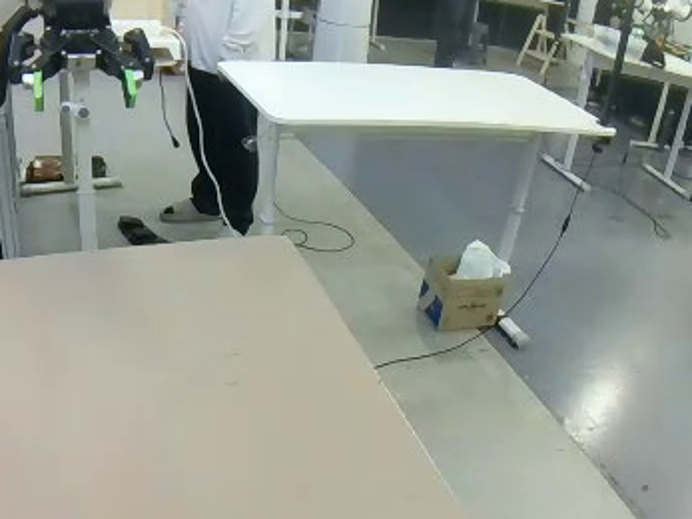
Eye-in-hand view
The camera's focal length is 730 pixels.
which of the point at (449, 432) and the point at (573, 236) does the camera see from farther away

The point at (573, 236)

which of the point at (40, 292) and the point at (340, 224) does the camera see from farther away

The point at (340, 224)

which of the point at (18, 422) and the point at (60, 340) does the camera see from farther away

The point at (60, 340)

